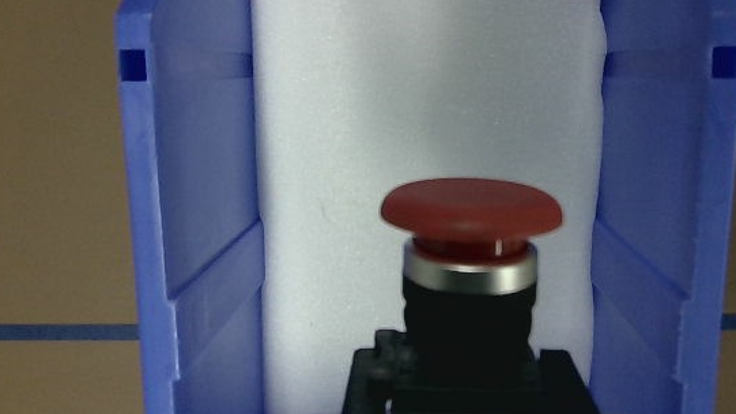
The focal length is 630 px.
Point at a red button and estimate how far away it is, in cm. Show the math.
Pixel: (461, 217)
Edge pixels: (385, 219), (562, 219)
Apparent span = 562 − 385 = 177 px
Actual span ≈ 4.3 cm
Depth = focal length × actual span / apparent span = 630 × 4.3 / 177 = 15.3 cm
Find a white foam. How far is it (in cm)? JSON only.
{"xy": [415, 60], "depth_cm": 30.9}
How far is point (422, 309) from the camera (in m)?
0.144
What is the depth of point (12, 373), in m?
0.366
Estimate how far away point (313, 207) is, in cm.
32.0
